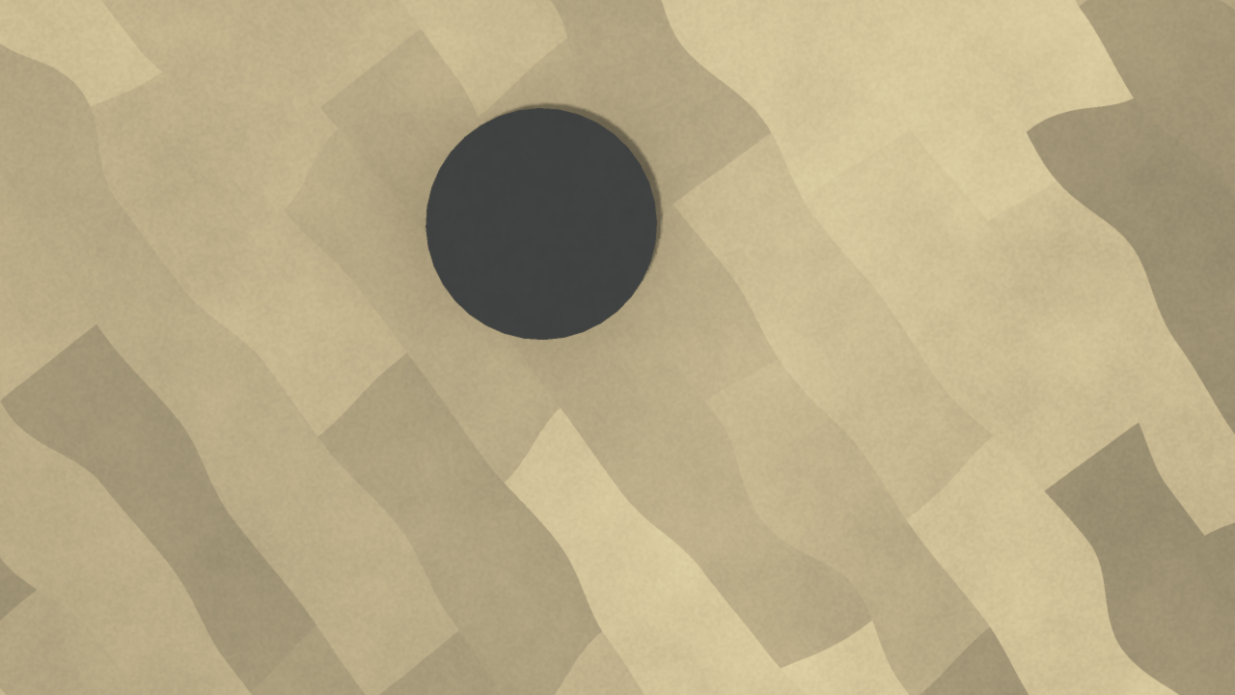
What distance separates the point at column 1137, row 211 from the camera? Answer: ~37.9 cm
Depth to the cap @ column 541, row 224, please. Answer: ~36.2 cm
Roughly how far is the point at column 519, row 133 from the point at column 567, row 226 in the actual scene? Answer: ~1.7 cm
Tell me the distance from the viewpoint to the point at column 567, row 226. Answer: ~36.2 cm
